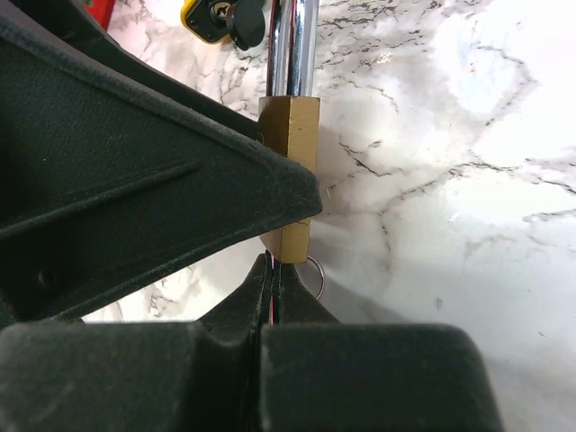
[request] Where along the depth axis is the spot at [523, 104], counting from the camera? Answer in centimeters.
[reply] The depth is 10.9 cm.
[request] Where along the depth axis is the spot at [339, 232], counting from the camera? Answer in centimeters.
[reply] The depth is 14.7 cm.
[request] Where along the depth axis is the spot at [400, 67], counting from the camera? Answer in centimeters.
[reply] The depth is 13.8 cm.
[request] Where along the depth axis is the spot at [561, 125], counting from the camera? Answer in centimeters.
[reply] The depth is 10.2 cm.
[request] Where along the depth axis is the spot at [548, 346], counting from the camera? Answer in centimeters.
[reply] The depth is 9.7 cm.
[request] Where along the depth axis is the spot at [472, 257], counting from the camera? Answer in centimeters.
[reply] The depth is 11.3 cm.
